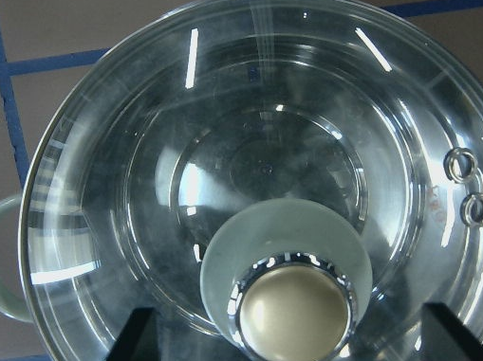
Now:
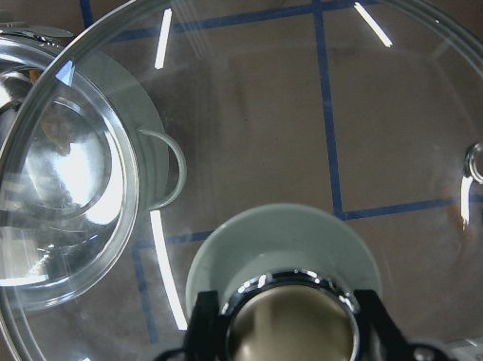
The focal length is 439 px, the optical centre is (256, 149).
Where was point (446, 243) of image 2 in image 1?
out of view
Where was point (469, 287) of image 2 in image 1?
out of view
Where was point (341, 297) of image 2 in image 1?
moved
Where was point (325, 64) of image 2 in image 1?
out of view
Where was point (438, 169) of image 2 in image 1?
out of view
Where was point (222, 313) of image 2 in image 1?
moved
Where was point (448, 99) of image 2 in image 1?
out of view
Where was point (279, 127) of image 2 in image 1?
out of view
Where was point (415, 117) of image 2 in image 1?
out of view
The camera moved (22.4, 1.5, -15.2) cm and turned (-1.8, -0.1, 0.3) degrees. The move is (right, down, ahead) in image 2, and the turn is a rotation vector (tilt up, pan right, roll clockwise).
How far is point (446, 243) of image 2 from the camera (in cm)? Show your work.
Same point in image 1: out of view, so can't triangulate
Estimated depth ≈ 44.5 cm
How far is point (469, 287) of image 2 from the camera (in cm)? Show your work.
Same point in image 1: out of view, so can't triangulate
Estimated depth ≈ 43.9 cm
